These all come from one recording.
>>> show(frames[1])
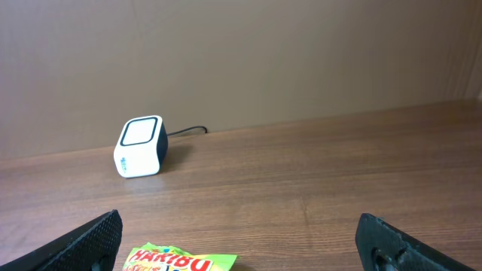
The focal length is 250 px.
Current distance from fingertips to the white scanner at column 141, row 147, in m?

0.434 metres

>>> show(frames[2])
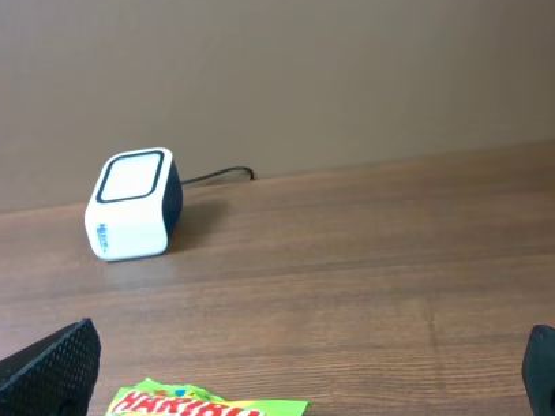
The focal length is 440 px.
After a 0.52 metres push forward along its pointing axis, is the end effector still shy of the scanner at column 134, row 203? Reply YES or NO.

NO

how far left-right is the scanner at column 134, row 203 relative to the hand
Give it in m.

0.197 metres to the left

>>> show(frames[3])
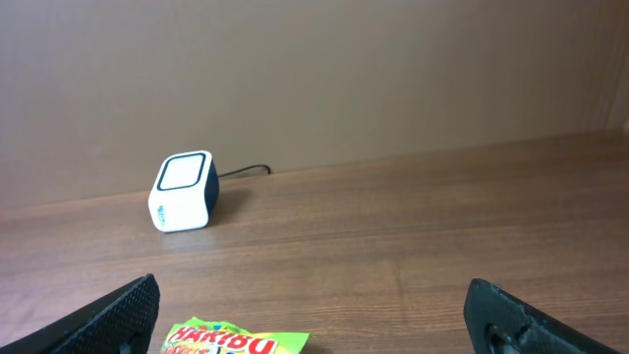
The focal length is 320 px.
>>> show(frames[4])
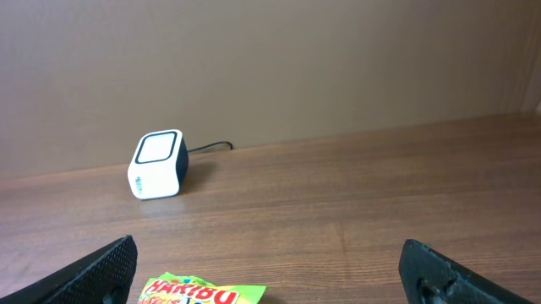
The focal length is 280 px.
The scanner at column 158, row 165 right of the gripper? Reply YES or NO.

NO

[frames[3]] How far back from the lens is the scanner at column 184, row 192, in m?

0.483 metres

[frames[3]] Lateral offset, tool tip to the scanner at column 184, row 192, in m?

0.196 metres to the left

